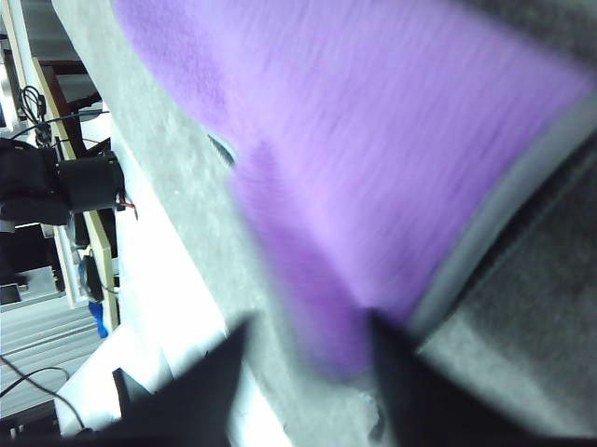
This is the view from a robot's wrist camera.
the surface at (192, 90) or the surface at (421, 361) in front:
The surface at (421, 361).
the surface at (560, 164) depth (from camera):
9.2cm.
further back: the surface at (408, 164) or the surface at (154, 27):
The surface at (154, 27).
